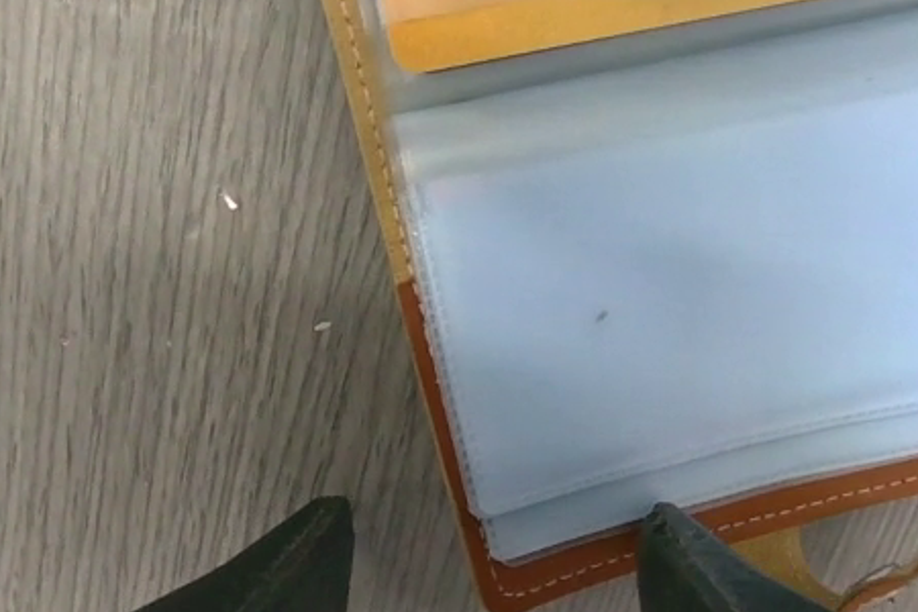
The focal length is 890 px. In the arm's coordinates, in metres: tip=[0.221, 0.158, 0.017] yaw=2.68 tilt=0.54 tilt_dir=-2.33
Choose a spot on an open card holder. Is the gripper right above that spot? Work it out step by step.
Open card holder: pixel (712, 280)
Spot straight below the gripper: (487, 519)
Gap right in the picture ≈ 0.033 m
Gap up in the picture ≈ 0.042 m
Picture right, in the arm's axes = (cos(yaw), sin(yaw)) = (cos(2.68), sin(2.68)) = (-0.895, 0.445)
Picture up, in the arm's axes = (-sin(yaw), cos(yaw)) = (-0.445, -0.895)
Move = gap right * picture right + gap up * picture up = 0.033 * (-0.895, 0.445) + 0.042 * (-0.445, -0.895) = (-0.048, -0.023) m
Target = tip + move = (0.221, 0.158) + (-0.048, -0.023) = (0.173, 0.135) m
Distance to move = sqrt((-0.048)^2 + (-0.023)^2) = 0.053 m
Lined up (within 0.02 m)? 0.053 >= 0.02, so no
